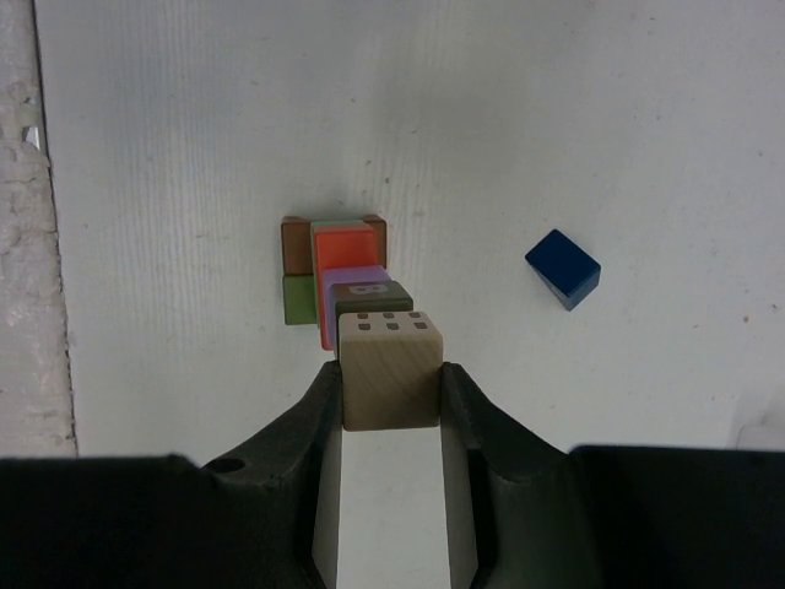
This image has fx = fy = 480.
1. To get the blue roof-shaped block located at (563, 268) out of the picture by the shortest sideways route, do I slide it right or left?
Right
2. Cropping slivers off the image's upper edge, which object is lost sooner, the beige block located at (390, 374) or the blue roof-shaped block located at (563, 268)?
The blue roof-shaped block
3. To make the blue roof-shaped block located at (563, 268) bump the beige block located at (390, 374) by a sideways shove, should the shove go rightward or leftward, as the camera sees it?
Leftward
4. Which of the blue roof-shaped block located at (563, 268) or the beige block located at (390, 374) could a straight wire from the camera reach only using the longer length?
The blue roof-shaped block
